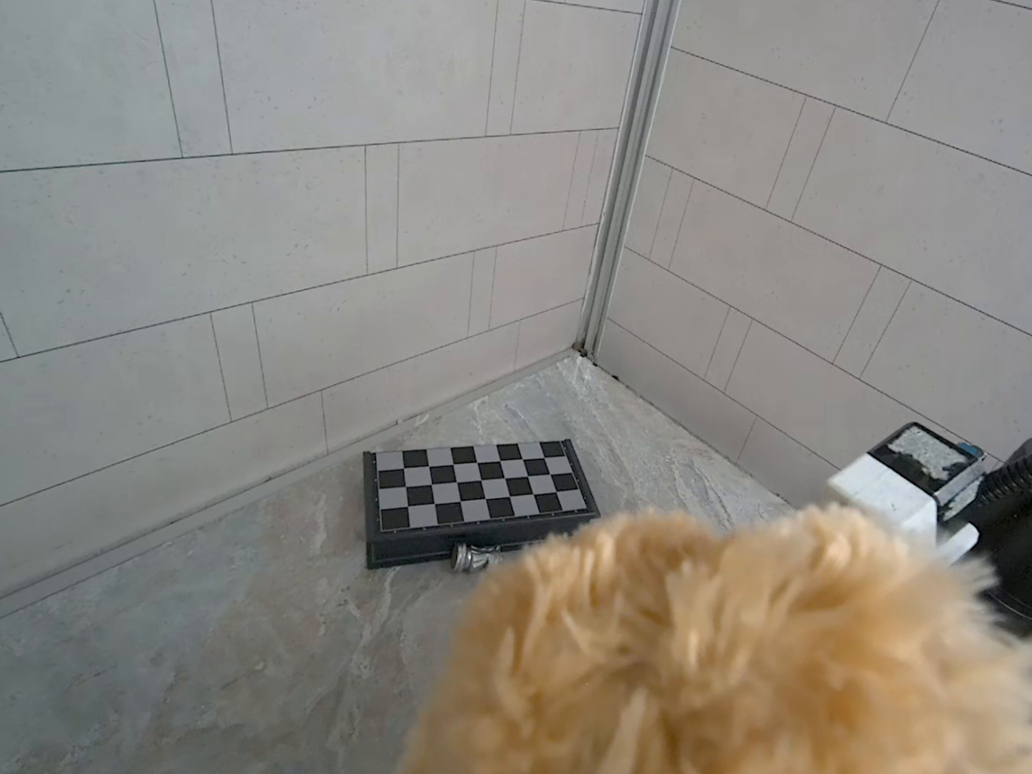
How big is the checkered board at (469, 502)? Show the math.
Actual size ≈ 24.3 cm
Endpoints: (367, 510), (591, 494)
Apparent size = √((591 − 367)² + (510 − 494)²) = 225 px
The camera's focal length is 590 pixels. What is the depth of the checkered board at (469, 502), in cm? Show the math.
Depth = focal length × actual size ÷ apparent size = 590 × 24.3 ÷ 225 = 63.7 cm
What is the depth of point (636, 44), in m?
0.791
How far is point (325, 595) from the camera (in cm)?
57.6
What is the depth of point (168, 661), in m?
0.500
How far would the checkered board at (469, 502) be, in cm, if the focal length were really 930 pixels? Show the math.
Depth = focal length × actual size ÷ apparent size = 930 × 24.3 ÷ 225 = 100.4 cm
